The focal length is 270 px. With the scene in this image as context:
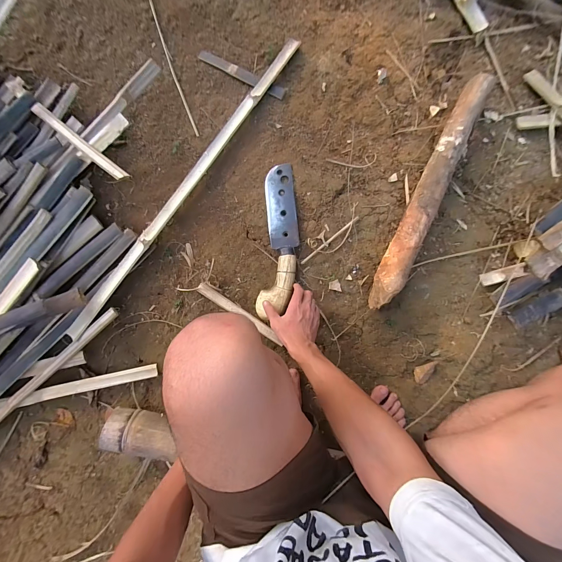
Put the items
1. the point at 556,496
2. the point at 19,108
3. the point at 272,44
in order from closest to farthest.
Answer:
the point at 556,496
the point at 19,108
the point at 272,44

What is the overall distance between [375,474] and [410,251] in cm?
44.3

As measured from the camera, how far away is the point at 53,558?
0.67 metres

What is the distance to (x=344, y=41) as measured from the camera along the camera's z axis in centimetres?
70.3

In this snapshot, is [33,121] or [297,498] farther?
[33,121]

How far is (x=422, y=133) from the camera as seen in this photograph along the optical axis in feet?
2.30

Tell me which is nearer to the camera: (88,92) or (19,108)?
(19,108)

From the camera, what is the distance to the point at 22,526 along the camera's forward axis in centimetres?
68.0

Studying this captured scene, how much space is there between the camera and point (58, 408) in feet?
2.18

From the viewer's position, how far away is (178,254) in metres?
0.67

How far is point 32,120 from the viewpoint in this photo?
1.988 ft

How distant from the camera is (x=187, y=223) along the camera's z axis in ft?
2.21

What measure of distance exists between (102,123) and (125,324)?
463mm

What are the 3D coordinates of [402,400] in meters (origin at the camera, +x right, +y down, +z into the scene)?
(0.300, 0.295, 0.667)

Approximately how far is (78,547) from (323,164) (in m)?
1.13

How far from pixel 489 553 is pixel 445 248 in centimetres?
60.5

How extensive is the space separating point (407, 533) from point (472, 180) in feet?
2.48

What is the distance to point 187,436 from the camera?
0.783 feet

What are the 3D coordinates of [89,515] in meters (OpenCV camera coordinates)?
(-0.475, 0.582, 0.673)

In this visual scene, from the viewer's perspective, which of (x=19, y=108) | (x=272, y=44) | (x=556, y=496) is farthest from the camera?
(x=272, y=44)

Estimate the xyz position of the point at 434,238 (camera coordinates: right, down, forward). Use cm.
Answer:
(38.4, -10.7, 67.8)

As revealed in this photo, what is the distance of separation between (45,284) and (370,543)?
773 mm

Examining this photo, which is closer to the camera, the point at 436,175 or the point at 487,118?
the point at 436,175
